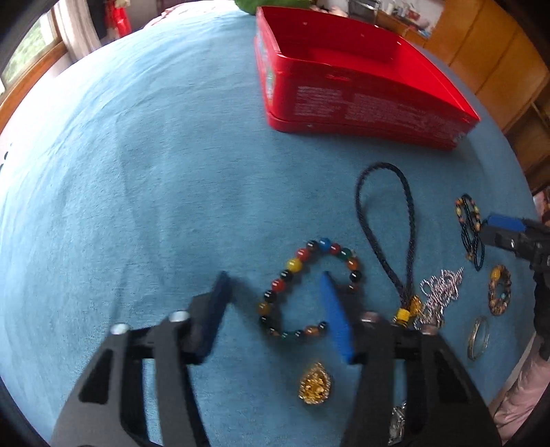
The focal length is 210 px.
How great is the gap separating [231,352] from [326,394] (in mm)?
64

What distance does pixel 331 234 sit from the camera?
0.428ft

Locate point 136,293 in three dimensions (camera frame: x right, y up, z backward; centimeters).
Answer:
(-8.6, -4.1, -10.6)

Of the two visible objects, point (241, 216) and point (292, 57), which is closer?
point (241, 216)

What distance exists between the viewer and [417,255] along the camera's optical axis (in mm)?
131

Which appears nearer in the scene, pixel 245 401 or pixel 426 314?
pixel 245 401

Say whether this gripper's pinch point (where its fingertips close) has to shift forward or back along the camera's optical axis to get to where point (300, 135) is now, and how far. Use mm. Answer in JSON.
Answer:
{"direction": "forward", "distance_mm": 25}

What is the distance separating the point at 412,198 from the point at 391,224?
3.8 centimetres

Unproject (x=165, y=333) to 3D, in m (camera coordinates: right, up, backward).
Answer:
(-0.041, -0.040, -0.064)

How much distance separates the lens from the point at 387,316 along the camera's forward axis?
4.53 inches

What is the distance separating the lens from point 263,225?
128mm

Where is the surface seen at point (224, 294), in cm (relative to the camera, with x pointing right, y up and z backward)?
(-2.6, -3.5, -10.2)

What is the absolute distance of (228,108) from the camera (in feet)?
0.532

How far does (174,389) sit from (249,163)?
13.6 centimetres

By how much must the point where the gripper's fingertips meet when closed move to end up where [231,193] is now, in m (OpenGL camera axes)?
(-0.029, 0.056, -0.003)

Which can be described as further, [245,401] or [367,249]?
[367,249]

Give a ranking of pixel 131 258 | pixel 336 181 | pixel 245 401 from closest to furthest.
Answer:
1. pixel 245 401
2. pixel 131 258
3. pixel 336 181

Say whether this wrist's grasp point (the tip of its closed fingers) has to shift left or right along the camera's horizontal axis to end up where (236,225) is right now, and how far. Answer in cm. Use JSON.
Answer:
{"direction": "left", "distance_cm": 2.3}

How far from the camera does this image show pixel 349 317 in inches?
2.98

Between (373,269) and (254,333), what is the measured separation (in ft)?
0.275

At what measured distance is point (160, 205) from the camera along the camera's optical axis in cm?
12.6

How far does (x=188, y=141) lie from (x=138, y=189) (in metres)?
0.054

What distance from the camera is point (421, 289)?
0.403ft

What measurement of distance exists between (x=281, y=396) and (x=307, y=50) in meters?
0.374

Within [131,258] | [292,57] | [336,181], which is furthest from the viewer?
[292,57]

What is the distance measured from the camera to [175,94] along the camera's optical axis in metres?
0.167

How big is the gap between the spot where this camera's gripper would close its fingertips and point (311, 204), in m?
0.055
